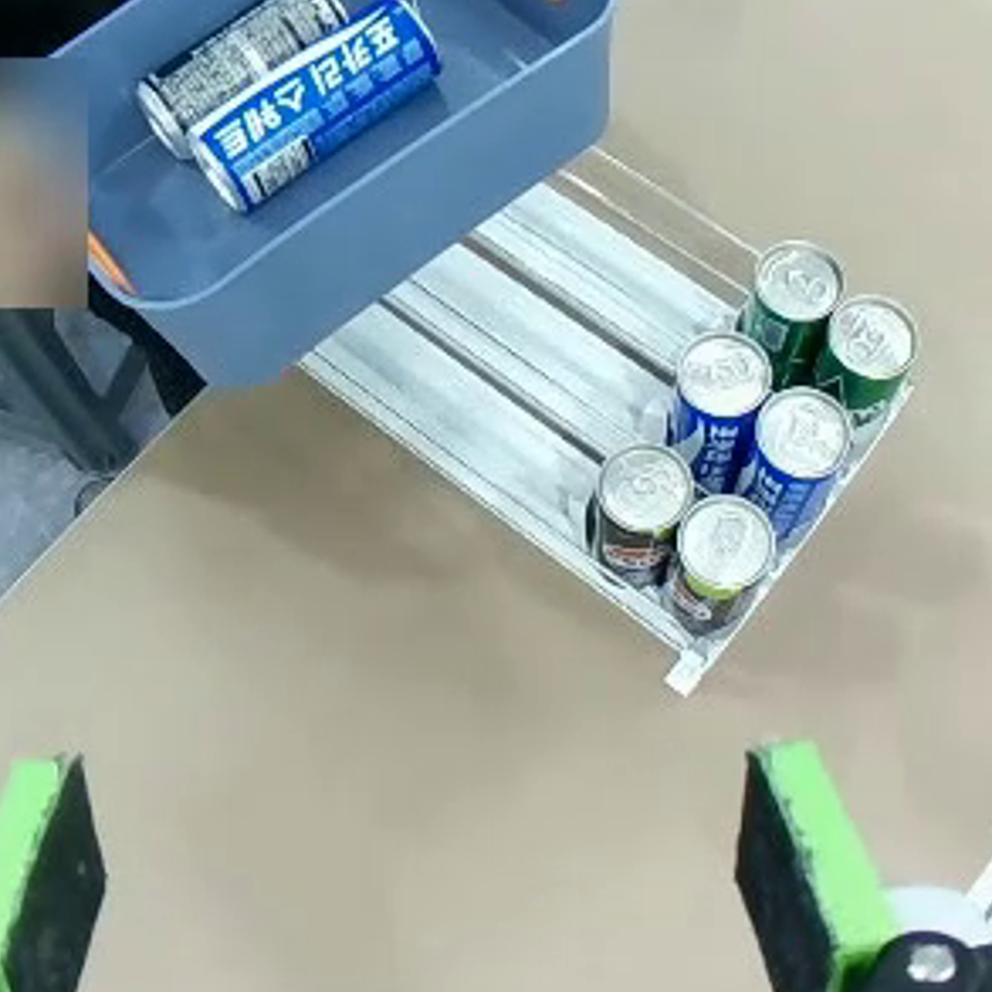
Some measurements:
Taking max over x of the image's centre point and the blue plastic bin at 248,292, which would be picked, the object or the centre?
the centre
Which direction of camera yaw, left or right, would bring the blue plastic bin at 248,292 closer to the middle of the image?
left
